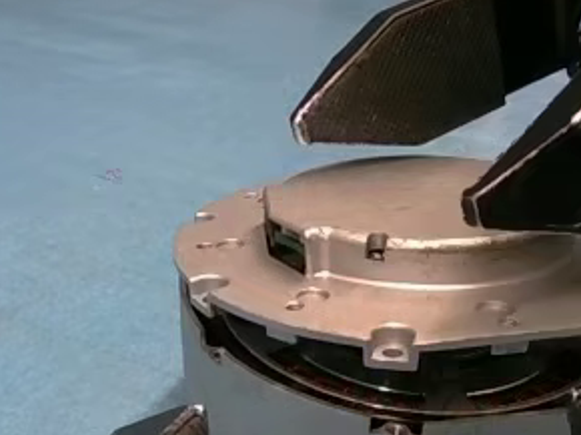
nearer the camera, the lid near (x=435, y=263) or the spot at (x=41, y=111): The lid near (x=435, y=263)
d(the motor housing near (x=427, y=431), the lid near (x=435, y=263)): 3 centimeters
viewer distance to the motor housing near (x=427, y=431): 12 centimeters
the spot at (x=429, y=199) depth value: 15 centimeters
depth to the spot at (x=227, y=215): 16 centimeters
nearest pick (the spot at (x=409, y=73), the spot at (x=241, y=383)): The spot at (x=241, y=383)
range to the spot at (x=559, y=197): 11 centimeters
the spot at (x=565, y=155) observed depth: 10 centimeters
